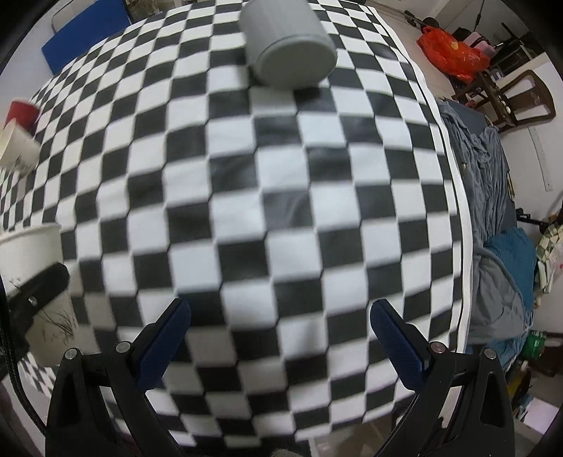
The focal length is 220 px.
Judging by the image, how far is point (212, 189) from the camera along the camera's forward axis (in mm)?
189

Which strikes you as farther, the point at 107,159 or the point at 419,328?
the point at 419,328

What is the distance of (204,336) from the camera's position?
185 millimetres

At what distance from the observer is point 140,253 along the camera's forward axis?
18.1 centimetres

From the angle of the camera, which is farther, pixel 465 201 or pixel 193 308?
pixel 465 201

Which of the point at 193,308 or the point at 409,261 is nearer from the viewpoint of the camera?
the point at 193,308

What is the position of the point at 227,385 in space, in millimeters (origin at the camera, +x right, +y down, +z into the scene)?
(-55, 153, 185)

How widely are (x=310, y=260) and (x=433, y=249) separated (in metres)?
0.153

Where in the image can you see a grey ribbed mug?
[287, 49]

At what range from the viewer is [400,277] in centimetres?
20.4

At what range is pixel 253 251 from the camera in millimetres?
191

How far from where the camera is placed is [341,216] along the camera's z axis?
199mm

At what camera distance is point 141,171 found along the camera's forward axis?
18.2cm

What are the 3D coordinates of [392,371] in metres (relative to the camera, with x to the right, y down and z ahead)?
(0.136, 0.162, 0.202)

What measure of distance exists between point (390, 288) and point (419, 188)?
11.9 centimetres

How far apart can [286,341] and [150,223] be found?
174 mm

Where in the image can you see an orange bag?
(451, 52)

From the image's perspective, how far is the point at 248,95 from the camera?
19.4 cm

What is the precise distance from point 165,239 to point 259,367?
154 millimetres
